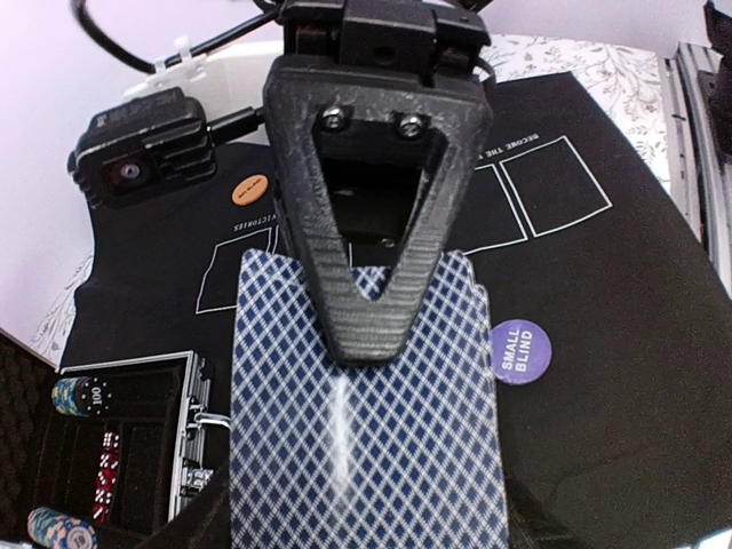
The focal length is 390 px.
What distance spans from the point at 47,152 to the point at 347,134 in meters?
0.573

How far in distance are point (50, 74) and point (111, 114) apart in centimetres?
51.4

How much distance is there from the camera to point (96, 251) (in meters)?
0.492

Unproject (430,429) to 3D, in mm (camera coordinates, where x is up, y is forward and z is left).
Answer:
(-34, 77, -14)

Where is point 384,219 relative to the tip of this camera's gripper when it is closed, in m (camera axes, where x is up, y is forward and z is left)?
(0.070, 0.048, -0.008)

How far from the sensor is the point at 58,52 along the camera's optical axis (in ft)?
1.270

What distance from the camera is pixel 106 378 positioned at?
31.3cm

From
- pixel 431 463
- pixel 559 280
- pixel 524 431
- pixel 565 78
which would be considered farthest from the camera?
pixel 565 78

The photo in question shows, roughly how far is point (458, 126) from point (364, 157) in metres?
0.029

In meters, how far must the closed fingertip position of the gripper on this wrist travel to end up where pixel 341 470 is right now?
0.025

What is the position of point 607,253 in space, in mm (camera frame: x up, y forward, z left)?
(12, 251, -182)

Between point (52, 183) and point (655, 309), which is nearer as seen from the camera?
point (655, 309)

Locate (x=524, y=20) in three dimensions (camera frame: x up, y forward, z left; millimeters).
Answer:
(410, 514, -265)

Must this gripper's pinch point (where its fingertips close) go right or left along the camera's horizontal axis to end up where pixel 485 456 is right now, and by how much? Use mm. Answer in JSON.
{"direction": "right", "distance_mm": 26}

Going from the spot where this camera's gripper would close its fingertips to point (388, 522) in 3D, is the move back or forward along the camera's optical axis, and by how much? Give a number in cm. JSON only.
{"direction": "back", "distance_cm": 2.7}

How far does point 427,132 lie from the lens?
0.103 metres

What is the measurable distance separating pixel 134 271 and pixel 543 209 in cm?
45.7

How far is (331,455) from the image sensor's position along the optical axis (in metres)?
0.073

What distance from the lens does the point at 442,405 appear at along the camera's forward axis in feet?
0.262

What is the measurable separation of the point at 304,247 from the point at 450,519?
67 mm

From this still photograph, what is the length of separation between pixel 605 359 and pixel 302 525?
0.225 metres

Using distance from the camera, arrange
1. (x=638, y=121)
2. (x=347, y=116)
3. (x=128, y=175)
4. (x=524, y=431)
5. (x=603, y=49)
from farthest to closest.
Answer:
(x=603, y=49) → (x=638, y=121) → (x=524, y=431) → (x=128, y=175) → (x=347, y=116)

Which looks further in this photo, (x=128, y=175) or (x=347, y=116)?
(x=128, y=175)

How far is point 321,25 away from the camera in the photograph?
10.2cm

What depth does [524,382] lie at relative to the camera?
22.5cm

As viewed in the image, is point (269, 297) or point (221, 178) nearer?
point (269, 297)

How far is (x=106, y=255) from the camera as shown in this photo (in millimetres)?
476
